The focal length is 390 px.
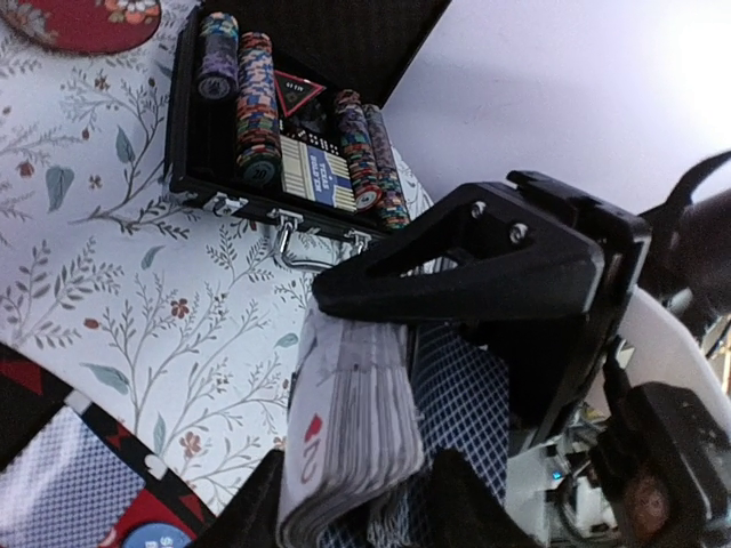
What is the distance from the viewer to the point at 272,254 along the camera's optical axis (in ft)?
1.043

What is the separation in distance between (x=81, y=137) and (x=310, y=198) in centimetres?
19.7

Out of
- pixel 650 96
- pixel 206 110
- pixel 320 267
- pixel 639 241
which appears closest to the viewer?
pixel 639 241

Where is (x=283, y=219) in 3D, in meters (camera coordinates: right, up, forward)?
(-0.063, 0.039, 0.305)

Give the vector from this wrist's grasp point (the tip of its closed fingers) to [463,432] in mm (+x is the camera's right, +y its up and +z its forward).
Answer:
(28, 6, 6)

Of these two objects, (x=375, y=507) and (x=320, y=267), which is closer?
(x=375, y=507)

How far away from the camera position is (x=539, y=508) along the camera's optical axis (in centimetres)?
62.6

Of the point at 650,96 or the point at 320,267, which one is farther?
the point at 650,96

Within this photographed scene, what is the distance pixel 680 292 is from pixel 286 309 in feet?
0.891

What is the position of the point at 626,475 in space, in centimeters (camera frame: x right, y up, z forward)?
(7.4, -5.8, 8.1)

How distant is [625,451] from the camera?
8.3 centimetres

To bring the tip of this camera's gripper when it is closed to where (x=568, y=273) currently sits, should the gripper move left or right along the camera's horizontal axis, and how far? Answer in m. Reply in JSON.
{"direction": "right", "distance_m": 0.055}

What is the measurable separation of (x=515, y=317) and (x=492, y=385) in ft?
0.098

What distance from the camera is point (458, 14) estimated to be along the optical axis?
1.546 ft

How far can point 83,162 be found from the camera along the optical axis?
204mm

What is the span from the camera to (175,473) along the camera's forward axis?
192mm

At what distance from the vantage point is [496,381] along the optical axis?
123mm

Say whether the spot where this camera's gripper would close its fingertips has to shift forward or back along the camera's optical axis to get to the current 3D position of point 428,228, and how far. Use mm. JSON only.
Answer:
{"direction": "forward", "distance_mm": 31}

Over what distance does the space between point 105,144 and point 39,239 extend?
0.281 feet

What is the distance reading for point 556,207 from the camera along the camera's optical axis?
0.117m

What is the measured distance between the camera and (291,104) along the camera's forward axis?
0.371m

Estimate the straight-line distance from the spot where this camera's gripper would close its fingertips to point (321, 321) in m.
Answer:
0.041

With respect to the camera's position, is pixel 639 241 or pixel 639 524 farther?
pixel 639 241

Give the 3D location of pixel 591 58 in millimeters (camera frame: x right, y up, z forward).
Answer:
(341, 314, 453)

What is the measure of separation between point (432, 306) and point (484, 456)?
47mm

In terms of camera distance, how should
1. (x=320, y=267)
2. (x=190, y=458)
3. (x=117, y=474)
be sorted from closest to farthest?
(x=117, y=474) < (x=190, y=458) < (x=320, y=267)

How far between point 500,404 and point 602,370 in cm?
4.6
